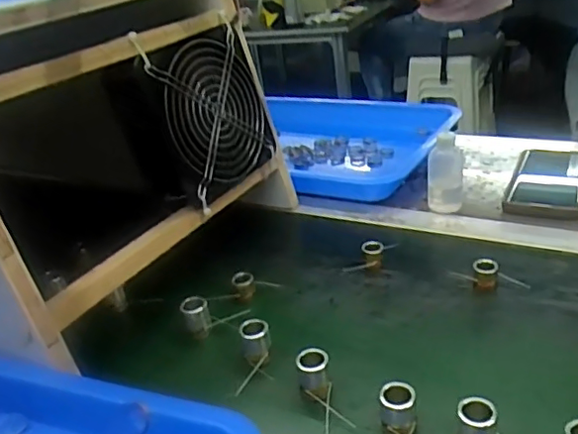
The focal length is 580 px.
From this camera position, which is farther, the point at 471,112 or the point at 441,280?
the point at 471,112

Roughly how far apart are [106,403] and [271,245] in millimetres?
294

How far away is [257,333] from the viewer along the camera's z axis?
0.448 meters

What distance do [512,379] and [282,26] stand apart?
6.389 feet

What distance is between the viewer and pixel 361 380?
1.391 ft

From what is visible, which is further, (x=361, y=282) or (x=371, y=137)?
(x=371, y=137)

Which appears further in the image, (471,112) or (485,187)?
(471,112)

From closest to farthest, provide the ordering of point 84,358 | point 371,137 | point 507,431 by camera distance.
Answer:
1. point 507,431
2. point 84,358
3. point 371,137

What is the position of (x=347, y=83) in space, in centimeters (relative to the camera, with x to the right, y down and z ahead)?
(21.0, -47.6, 208.5)

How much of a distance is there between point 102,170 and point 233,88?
182mm

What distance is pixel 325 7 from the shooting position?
7.070 feet

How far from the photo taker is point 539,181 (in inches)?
25.55

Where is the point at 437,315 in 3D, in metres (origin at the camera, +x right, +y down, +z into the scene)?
(0.125, 0.083, 0.489)

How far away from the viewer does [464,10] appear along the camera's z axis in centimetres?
194.9

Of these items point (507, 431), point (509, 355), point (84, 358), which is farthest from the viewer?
point (84, 358)

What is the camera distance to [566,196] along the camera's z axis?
2.040 ft

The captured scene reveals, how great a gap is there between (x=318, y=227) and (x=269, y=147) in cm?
10.3

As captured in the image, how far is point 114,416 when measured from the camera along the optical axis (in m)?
0.378

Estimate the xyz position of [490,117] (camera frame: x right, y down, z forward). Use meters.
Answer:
(0.755, -0.373, 2.187)

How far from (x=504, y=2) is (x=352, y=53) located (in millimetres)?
559

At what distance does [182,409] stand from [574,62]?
2.080 meters

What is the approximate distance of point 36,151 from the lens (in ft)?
1.753

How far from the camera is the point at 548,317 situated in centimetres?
46.8
